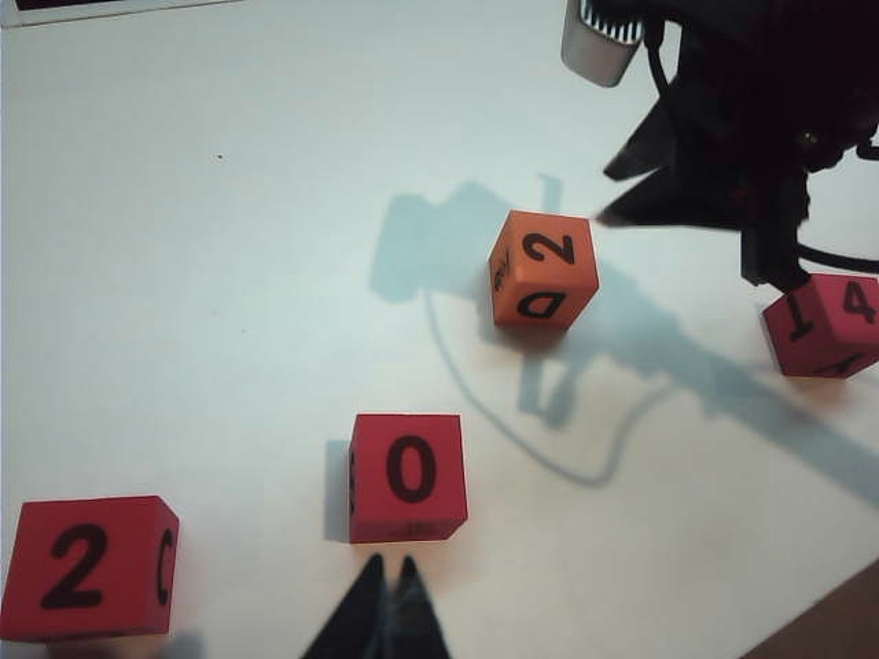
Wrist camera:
How much reach is still needed along the approach axis to get level with the orange block at x=541, y=261? No need to be exact. 270 millimetres.
Tell me the sideways offset of the orange block at x=541, y=261 relative to the end effector. No need to be exact. Right 59 millimetres.
how far till the fingertips are even with the red block at x=407, y=494
No need to be exact. 145 millimetres.
